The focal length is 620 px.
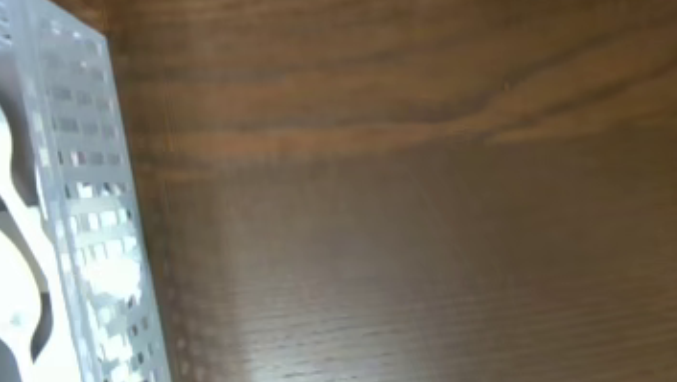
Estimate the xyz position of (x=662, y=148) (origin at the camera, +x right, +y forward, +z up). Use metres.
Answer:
(0.166, 0.306, 0.022)

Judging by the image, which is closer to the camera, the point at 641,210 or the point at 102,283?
the point at 102,283

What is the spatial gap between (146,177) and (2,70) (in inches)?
3.43

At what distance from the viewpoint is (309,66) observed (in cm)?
32.3

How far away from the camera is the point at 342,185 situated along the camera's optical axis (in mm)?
324

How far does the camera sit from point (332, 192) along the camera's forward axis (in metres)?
0.324

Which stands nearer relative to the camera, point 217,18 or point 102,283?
point 102,283

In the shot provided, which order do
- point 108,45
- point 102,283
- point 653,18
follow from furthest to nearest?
1. point 108,45
2. point 653,18
3. point 102,283

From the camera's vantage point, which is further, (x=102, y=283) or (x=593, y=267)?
(x=593, y=267)

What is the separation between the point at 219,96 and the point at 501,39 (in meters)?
0.145

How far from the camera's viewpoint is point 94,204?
283mm

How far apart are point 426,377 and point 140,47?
8.83 inches

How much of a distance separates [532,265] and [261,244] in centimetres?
14.2

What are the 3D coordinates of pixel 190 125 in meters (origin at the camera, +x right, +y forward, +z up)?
(-0.074, 0.331, 0.032)

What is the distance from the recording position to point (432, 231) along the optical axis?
0.320 meters

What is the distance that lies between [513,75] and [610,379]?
16.8 centimetres

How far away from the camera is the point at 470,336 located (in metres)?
0.320

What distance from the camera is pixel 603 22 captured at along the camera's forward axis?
30.7cm

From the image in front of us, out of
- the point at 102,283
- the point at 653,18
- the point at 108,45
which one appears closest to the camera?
the point at 102,283

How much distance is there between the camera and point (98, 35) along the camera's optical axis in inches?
12.75

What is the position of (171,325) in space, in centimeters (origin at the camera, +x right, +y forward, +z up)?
(-8.7, 33.6, -7.2)

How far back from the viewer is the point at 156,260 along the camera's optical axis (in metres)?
0.335

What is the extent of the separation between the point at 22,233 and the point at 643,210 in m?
0.318
